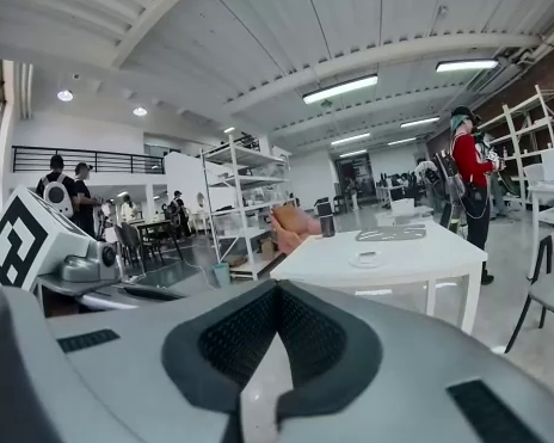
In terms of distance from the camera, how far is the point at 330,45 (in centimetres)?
160.9

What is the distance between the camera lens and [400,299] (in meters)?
1.345

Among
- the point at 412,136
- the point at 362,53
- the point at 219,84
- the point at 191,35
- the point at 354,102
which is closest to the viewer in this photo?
the point at 191,35

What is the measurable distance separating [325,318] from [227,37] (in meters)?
2.476

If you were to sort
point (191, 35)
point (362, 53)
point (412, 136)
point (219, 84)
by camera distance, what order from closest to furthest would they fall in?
point (191, 35), point (362, 53), point (219, 84), point (412, 136)

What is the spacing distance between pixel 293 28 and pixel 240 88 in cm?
131.7

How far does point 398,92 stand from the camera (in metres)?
2.777

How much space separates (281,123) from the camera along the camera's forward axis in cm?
391.4

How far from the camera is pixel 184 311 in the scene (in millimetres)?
71

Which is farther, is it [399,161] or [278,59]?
[399,161]

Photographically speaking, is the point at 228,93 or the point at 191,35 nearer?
the point at 191,35

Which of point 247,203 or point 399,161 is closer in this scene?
point 247,203

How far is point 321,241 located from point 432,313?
89.7cm

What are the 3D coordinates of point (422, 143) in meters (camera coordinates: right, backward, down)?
(4.196, -4.009, -2.094)

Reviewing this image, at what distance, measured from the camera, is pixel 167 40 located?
115.3 centimetres

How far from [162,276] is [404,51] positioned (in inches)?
179.48

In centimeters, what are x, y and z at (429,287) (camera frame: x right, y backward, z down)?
(92.6, -90.6, 43.9)

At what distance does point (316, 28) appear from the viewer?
1.314 meters

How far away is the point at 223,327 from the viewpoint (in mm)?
73

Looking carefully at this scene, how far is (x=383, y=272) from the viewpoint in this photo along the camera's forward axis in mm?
555

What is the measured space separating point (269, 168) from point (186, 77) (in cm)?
206.2

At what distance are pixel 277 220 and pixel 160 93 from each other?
2494 millimetres

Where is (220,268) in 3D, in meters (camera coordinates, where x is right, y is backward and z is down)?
(-0.752, -2.367, 0.632)
